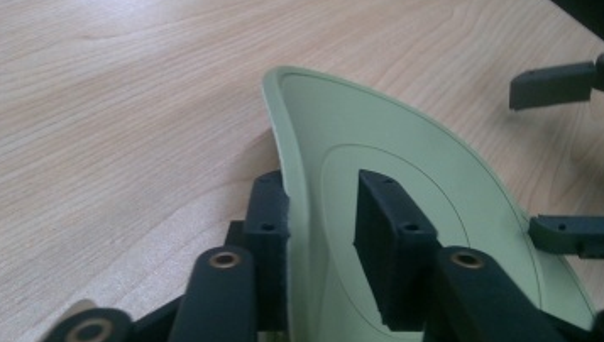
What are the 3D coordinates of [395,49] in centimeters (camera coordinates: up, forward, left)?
(7.8, 24.2, -6.0)

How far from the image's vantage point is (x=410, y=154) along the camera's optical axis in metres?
0.183

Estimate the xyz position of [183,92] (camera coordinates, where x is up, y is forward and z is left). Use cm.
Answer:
(3.8, 17.4, 5.7)

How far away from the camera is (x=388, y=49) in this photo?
23.9 centimetres

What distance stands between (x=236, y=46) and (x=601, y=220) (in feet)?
0.627

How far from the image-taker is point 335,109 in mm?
176

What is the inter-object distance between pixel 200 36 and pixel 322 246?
0.131 m

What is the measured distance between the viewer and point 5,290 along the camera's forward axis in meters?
0.114

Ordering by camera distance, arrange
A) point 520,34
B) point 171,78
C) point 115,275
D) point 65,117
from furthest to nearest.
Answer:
point 520,34, point 171,78, point 65,117, point 115,275

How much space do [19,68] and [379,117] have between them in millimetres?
165

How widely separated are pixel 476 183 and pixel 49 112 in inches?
7.89

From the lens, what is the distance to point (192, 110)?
0.170m

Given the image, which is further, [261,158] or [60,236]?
[261,158]

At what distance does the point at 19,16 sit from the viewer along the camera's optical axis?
0.542 ft

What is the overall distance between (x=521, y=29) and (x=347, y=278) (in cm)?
28.3

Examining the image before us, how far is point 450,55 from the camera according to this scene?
0.258m

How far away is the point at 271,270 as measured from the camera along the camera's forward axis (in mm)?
73

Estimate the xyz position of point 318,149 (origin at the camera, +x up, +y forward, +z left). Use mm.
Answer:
(9, 163, -7)

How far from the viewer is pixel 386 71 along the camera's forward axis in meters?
0.228

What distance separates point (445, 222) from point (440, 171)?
0.090 feet

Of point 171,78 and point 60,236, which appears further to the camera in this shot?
point 171,78

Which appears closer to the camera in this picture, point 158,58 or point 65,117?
point 65,117

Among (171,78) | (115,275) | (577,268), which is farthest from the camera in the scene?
(577,268)
